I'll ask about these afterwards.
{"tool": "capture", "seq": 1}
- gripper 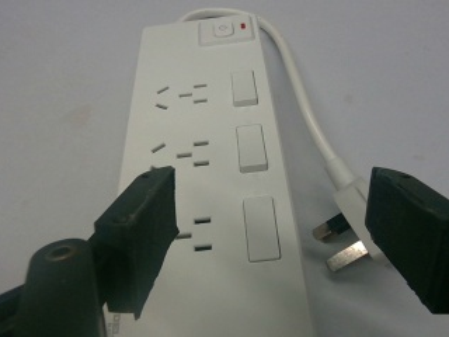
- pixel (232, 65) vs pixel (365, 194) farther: pixel (232, 65)
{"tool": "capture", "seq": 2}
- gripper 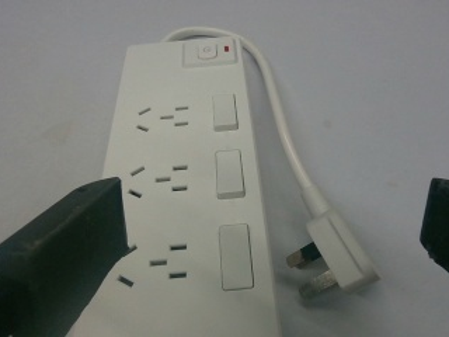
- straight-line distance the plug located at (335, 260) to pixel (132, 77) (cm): 17
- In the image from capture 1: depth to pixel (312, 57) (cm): 23
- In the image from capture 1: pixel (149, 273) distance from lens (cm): 8
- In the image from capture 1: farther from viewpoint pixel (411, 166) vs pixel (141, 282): pixel (411, 166)
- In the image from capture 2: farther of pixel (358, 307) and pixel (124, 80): pixel (124, 80)
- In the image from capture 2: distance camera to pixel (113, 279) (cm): 14
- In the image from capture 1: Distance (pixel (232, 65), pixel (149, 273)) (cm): 15
